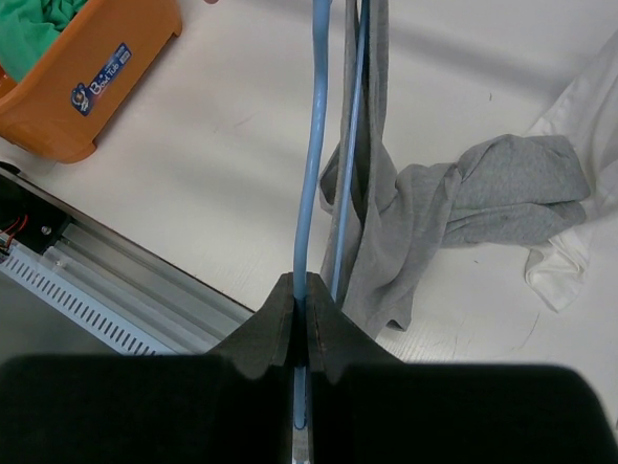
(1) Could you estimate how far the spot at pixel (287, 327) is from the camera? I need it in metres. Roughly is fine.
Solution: Estimated at 0.09 metres.
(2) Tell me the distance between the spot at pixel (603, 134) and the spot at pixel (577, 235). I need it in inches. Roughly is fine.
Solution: My estimate is 5 inches.
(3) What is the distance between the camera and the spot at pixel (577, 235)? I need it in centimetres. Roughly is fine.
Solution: Close to 49 centimetres.
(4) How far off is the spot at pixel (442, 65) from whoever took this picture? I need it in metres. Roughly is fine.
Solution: Somewhere near 0.61 metres.
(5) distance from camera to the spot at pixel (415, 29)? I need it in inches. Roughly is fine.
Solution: The spot at pixel (415, 29) sits about 25 inches away.
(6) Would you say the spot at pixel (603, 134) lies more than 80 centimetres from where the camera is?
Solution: Nope.
